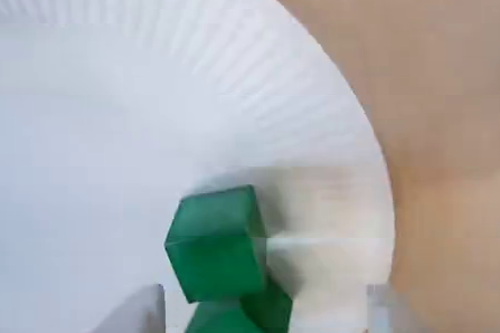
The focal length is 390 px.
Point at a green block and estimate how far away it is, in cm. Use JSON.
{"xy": [216, 239], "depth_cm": 9.5}
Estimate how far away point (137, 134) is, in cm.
11.2
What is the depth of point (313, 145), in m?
0.107
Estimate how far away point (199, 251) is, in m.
0.097
